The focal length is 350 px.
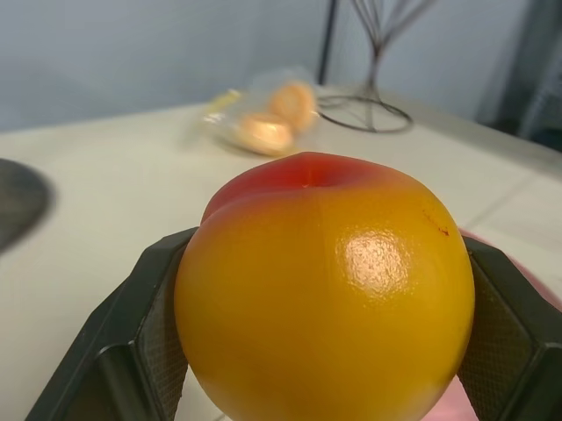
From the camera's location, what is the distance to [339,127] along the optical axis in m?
0.521

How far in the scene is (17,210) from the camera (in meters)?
0.265

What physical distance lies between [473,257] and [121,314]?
7.3cm

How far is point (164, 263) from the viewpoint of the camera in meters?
0.074

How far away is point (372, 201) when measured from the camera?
0.067 metres

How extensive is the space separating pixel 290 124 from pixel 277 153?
5.9 cm

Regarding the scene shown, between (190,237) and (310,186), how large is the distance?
3.2cm

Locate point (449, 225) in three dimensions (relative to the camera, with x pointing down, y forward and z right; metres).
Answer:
(0.003, 0.071, 0.035)

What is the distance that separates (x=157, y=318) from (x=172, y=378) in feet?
0.048

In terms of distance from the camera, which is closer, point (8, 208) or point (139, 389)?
point (139, 389)

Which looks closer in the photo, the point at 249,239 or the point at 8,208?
the point at 249,239

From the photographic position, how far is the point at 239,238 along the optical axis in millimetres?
65

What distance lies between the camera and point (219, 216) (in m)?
0.071

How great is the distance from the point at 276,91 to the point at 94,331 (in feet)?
1.406

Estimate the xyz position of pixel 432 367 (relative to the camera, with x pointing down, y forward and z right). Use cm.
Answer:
(2.9, 6.3, 2.8)

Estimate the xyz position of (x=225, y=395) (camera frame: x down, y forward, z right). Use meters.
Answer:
(0.036, 0.068, -0.011)

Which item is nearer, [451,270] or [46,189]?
[451,270]

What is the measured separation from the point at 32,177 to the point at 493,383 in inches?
13.98

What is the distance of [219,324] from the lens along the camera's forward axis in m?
0.063

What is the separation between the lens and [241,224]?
6.7 cm

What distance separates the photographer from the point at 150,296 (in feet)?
0.217
